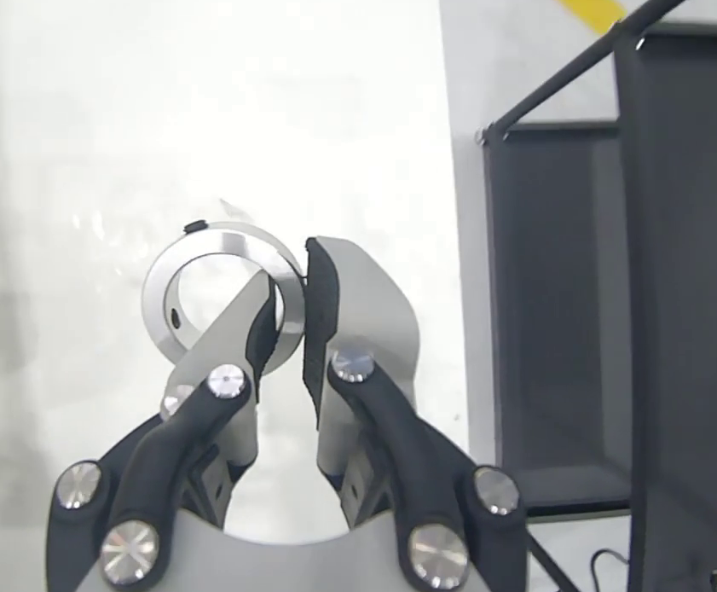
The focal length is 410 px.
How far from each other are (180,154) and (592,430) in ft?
2.961

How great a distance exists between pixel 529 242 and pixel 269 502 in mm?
711

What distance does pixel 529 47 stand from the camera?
88.2 cm

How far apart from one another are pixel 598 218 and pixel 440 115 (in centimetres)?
71.0

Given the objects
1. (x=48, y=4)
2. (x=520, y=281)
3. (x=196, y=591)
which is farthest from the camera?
(x=520, y=281)

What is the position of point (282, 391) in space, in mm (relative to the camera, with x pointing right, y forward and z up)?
(-48, 252, -59)

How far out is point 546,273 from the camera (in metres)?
0.820

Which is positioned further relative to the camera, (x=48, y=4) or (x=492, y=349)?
(x=492, y=349)

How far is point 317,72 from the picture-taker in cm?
23.5

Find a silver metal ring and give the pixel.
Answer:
[229, 239]

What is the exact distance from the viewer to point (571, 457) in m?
0.846

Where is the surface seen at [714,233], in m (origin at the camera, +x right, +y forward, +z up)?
(0.412, 0.496, 0.072)

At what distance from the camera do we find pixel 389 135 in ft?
0.802

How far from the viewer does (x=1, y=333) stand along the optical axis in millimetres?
223

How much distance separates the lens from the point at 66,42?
211 mm

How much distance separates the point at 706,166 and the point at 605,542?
0.776 meters

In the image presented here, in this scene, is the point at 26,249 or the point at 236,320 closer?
the point at 236,320

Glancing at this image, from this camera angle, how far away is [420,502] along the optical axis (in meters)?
0.068
